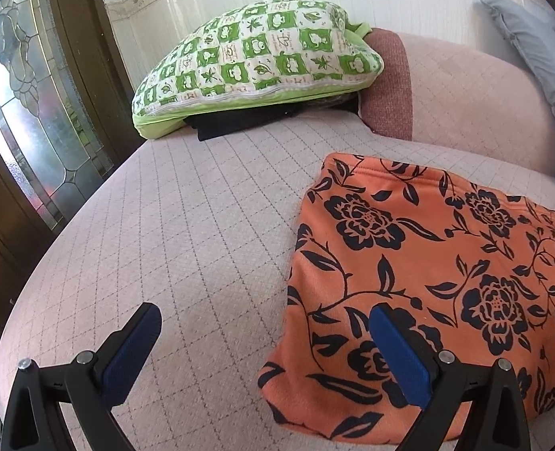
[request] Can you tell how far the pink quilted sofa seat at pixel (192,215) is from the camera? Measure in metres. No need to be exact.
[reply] That's 0.30 m.
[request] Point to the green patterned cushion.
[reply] (260,59)
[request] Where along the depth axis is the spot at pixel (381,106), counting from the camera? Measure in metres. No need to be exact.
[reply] About 0.41 m from the camera.
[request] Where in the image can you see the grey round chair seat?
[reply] I don't see a grey round chair seat.
